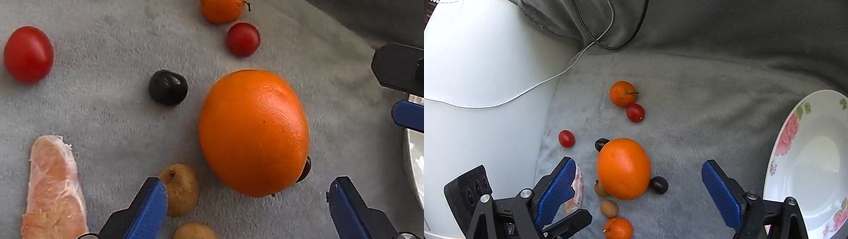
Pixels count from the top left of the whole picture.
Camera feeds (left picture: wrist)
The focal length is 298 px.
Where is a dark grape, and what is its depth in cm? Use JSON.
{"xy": [168, 87], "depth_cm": 16.9}
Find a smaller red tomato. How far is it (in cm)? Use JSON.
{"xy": [242, 38], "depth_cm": 20.8}
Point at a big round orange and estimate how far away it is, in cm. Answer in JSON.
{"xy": [253, 131], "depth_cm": 14.9}
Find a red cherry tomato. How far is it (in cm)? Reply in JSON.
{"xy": [29, 53], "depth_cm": 12.7}
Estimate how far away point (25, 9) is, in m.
0.146
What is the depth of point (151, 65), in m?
0.184
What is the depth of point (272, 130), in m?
0.151
